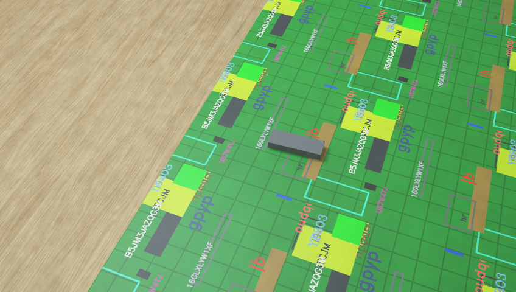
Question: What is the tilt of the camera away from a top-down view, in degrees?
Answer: 39

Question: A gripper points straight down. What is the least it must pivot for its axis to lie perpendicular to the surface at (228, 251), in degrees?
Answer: 0

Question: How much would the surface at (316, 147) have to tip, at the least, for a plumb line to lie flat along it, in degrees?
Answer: 90

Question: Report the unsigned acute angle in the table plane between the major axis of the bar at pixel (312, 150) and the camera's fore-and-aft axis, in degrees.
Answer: 74

